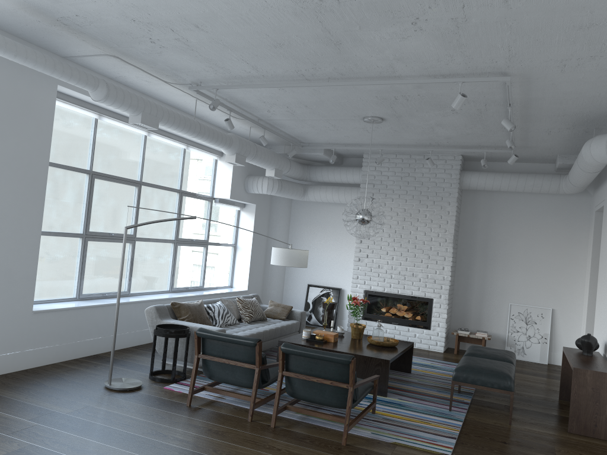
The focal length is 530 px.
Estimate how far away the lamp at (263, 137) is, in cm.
761.6
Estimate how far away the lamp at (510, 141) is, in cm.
633.5
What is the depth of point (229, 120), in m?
6.671
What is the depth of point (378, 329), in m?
6.399
